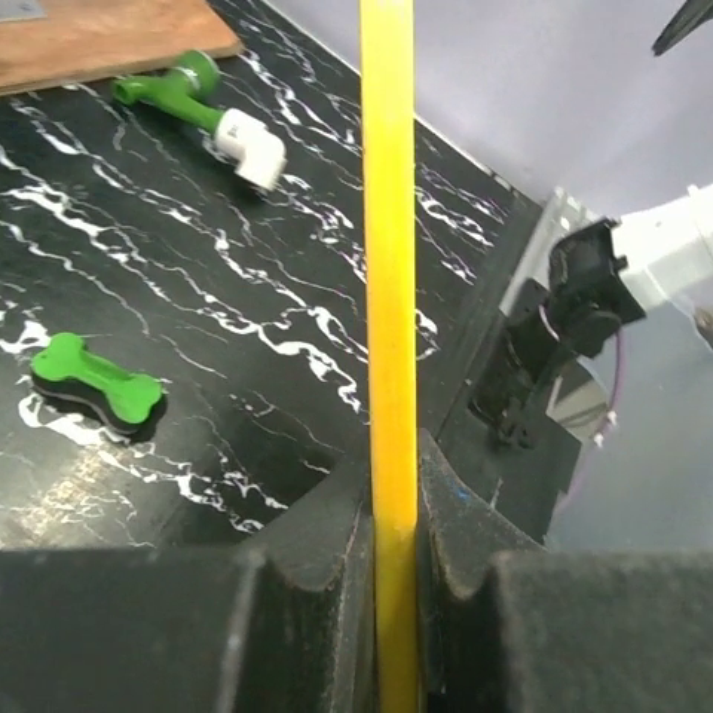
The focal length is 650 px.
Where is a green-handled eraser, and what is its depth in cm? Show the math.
Position in the image: (76, 378)
Edge pixels: (39, 353), (150, 415)
Span in pixels = sqrt((150 - 39)**2 + (415 - 353)**2) = 127 px
Real span ~ 7.5 cm
Depth = focal length * real span / span in pixels = 650 * 7.5 / 127 = 38.4 cm
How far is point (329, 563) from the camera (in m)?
0.072
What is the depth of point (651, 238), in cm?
48.6
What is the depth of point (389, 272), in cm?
8.0
